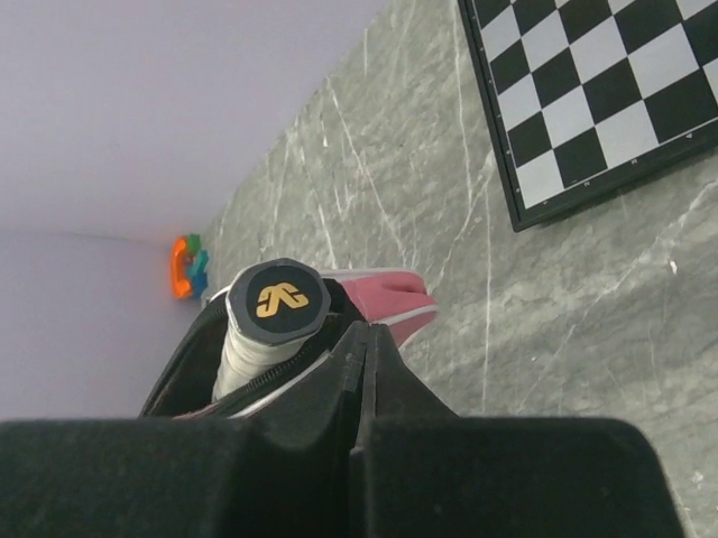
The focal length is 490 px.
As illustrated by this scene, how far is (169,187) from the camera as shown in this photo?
88.0cm

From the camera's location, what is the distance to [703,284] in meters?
0.299

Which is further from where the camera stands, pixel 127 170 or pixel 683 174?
pixel 127 170

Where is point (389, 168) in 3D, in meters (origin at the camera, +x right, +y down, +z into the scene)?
(0.036, -0.116, 0.559)

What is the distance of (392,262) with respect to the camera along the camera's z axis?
546 millimetres

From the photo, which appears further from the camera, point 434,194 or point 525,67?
point 434,194

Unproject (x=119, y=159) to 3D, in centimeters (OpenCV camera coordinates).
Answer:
(-37.8, -17.3, 78.9)

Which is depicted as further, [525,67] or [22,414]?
[22,414]

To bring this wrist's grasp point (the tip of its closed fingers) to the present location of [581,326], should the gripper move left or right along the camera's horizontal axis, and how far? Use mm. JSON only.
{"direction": "right", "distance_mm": 168}

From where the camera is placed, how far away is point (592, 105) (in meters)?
0.346

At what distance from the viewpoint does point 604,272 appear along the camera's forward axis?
35.2 cm

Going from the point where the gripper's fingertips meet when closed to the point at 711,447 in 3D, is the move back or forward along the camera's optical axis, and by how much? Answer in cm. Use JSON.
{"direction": "forward", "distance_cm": 14.0}

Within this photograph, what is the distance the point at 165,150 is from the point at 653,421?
74.8 cm

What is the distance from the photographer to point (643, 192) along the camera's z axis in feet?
1.090

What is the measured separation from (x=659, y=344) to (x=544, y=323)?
0.089 m

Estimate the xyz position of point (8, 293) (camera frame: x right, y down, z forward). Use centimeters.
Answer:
(-60.8, 4.2, 87.6)

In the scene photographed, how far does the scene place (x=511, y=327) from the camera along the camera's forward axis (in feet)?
1.361

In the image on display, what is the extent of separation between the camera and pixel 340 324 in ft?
0.558

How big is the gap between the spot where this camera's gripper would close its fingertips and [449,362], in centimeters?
33.8

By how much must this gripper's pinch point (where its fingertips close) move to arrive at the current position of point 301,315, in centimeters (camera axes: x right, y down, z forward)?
(-2.2, -0.3, 1.0)

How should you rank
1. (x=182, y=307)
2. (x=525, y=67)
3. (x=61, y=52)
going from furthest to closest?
(x=182, y=307)
(x=61, y=52)
(x=525, y=67)

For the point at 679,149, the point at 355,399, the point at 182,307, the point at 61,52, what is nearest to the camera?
the point at 355,399

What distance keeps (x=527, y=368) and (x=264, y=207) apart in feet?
1.774

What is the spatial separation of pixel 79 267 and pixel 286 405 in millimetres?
1021

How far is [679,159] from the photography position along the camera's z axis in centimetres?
30.1

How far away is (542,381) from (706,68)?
24.8 cm

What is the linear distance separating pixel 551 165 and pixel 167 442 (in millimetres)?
386
